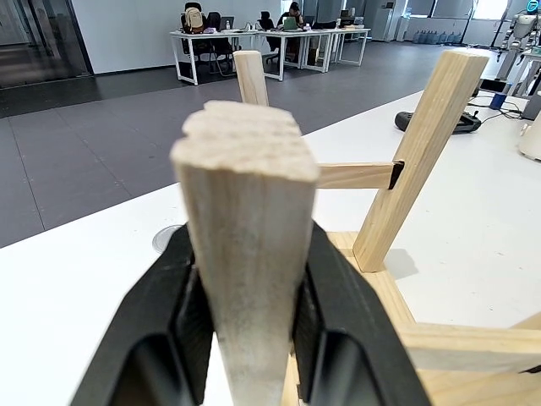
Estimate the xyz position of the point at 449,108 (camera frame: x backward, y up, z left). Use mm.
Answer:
(-197, 78, -141)

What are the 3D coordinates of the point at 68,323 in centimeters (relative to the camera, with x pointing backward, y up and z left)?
(-25.9, -11.4, 19.9)

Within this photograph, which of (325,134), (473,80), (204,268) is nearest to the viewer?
(204,268)

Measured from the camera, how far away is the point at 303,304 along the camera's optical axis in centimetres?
6.1

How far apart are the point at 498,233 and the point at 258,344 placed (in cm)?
47.0

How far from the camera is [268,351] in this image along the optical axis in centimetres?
7.8

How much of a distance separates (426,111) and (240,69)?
15.6 centimetres

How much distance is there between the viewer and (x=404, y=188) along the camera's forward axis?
0.235 m

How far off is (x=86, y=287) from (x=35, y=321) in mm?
53

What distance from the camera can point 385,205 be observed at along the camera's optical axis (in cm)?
25.8

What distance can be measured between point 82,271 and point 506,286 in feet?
1.682

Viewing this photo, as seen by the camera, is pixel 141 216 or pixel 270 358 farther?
pixel 141 216

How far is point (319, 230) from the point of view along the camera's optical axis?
0.230 ft

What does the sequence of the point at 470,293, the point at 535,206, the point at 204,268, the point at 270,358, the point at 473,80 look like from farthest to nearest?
the point at 535,206
the point at 470,293
the point at 473,80
the point at 270,358
the point at 204,268

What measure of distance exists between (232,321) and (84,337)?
0.264 meters

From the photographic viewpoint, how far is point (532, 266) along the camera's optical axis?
1.100 ft

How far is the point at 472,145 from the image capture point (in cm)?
65.1

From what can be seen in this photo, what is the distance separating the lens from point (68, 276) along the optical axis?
305 mm

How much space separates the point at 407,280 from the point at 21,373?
40.2 cm

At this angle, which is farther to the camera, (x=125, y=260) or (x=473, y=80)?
(x=125, y=260)

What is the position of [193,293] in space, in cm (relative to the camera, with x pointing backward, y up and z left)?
(-5.8, -1.9, 1.6)

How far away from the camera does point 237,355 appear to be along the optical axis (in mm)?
79

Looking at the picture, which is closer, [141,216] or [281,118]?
[281,118]
